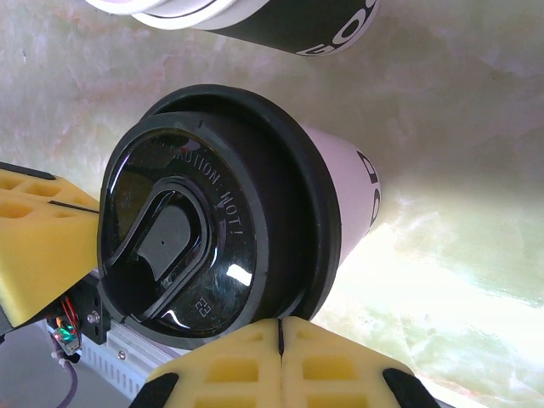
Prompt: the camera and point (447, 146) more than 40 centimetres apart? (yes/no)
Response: No

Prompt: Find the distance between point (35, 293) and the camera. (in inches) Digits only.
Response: 4.1

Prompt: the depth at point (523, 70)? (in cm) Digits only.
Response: 14.4

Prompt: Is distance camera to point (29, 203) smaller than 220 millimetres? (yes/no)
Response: Yes

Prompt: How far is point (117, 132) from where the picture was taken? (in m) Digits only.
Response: 0.302

